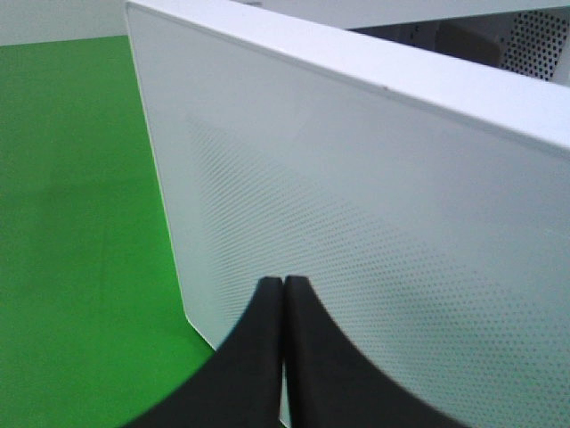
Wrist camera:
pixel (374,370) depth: 0.08 meters
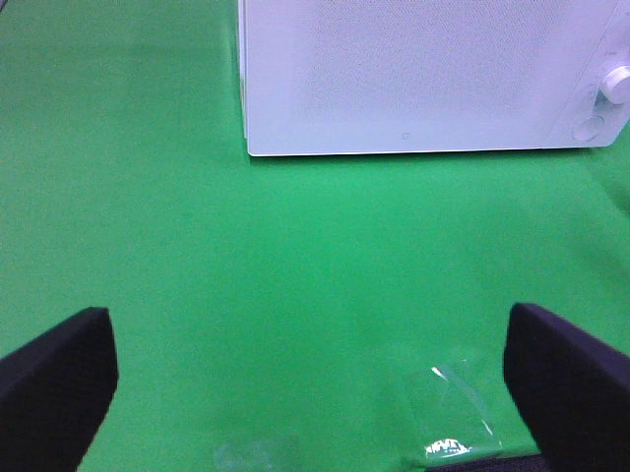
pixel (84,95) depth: 0.61 meters
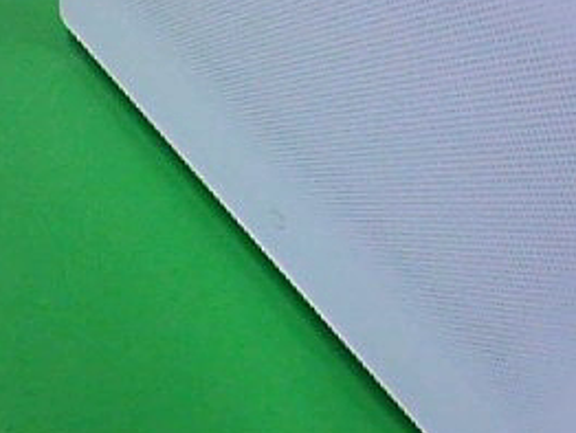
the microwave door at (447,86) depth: 0.31 meters
